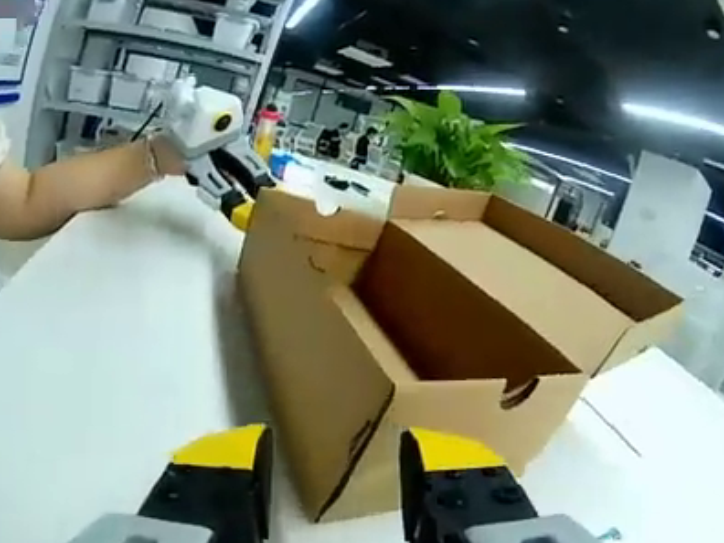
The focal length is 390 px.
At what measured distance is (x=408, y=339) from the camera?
34.9cm

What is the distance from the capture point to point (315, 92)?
5087 mm

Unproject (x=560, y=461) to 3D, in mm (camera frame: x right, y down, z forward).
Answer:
(172, 161, 267)

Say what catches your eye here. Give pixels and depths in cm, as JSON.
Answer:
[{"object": "table", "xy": [55, 397], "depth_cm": 15.6}, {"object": "person", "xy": [53, 192], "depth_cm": 35.7}, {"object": "box", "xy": [319, 361], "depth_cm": 18.6}, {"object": "green plant", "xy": [447, 147], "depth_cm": 79.1}]

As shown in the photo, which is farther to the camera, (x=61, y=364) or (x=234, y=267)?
(x=234, y=267)

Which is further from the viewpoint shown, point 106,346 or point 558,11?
point 558,11

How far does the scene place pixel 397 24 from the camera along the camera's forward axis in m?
4.008

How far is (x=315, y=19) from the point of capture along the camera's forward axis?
4423 millimetres

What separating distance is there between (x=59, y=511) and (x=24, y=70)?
7.903ft

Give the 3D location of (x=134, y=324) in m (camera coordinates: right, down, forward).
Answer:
(-0.168, 0.041, 0.249)

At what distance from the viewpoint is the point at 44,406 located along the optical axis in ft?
0.481

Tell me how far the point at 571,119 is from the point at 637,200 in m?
1.484

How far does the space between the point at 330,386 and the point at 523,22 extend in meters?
3.955

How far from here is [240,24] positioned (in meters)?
2.169

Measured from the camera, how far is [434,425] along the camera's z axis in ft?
0.470

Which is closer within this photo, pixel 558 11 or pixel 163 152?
pixel 163 152

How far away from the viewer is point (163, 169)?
1.389ft

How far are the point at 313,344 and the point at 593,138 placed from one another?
605.7cm
